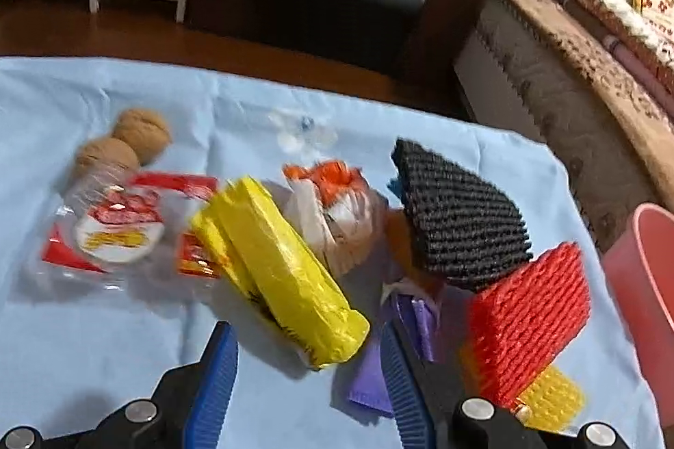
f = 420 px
true width of the yellow foam sleeve at (x=241, y=223) ... 3.5 cm
length (the yellow foam sleeve at (x=241, y=223)) ... 9.1 cm
